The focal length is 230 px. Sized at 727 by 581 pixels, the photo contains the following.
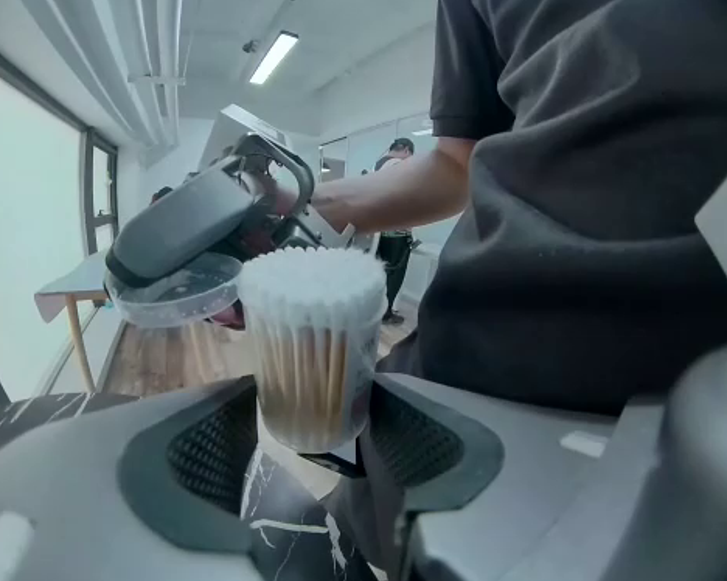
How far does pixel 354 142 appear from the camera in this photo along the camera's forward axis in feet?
11.173

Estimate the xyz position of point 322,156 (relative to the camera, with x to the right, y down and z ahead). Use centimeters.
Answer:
(-73.0, -264.3, 408.7)

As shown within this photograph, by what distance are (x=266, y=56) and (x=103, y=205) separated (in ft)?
8.309

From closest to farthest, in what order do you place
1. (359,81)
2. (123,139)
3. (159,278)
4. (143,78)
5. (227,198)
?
(159,278) < (227,198) < (143,78) < (123,139) < (359,81)

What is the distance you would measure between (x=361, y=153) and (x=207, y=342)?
3436mm

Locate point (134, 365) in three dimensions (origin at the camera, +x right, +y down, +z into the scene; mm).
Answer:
(-1506, 578, 1100)

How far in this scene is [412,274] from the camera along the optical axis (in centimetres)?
302.2

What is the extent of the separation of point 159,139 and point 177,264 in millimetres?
4010

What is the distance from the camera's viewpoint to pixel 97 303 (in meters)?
1.347

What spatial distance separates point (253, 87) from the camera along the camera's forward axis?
2.888 m

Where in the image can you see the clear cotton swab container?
[311, 370]

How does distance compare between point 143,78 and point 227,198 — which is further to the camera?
point 143,78

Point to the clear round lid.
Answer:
[177, 292]

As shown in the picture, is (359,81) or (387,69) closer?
(387,69)

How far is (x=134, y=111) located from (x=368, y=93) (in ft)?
10.303

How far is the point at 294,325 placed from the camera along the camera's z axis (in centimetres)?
7.7

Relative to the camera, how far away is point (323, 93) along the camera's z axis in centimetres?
347.2

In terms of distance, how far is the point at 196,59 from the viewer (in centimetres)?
180.9

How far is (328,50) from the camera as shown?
2281 millimetres
